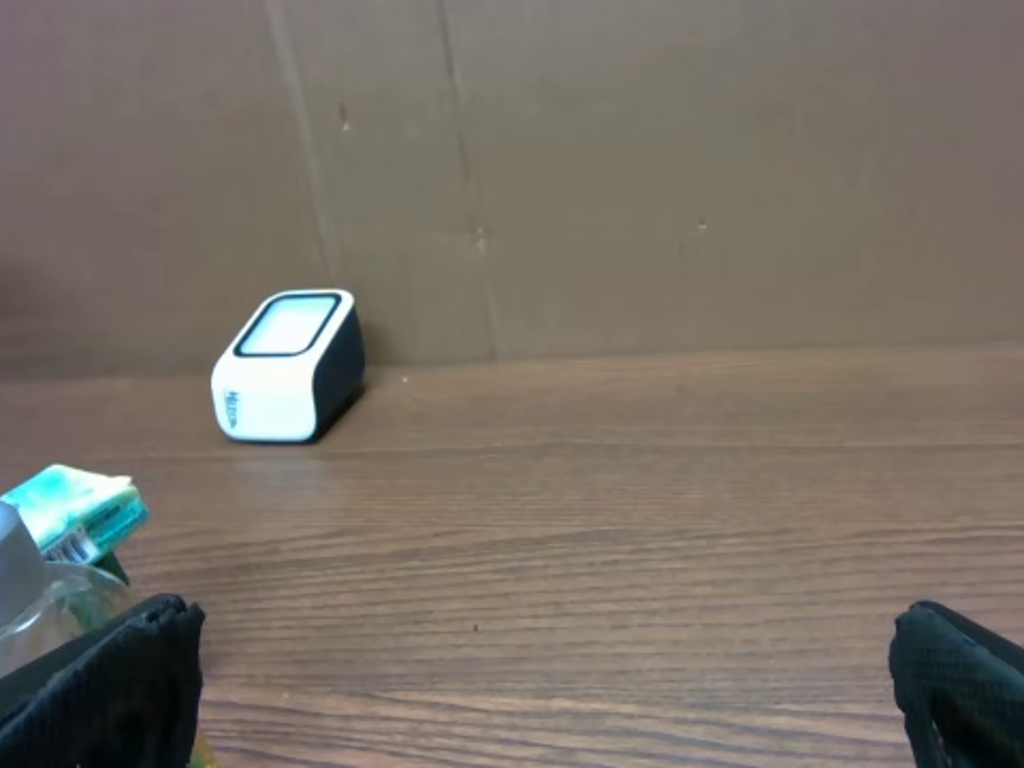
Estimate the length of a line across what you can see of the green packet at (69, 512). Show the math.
Real span ~ 5.3 cm
Opposite edges: (5, 494), (133, 531)
Span in the image = sqrt((133 - 5)**2 + (531 - 494)**2) = 133 px
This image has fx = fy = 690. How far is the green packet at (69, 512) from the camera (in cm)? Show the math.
Distance from the camera = focal length * real span / span in the image = 690 * 5.3 / 133 = 27.5 cm
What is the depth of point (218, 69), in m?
0.579
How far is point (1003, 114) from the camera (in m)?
0.523
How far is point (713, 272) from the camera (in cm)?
60.1
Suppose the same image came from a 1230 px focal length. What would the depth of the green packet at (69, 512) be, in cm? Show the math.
Distance from the camera = focal length * real span / span in the image = 1230 * 5.3 / 133 = 49.0 cm
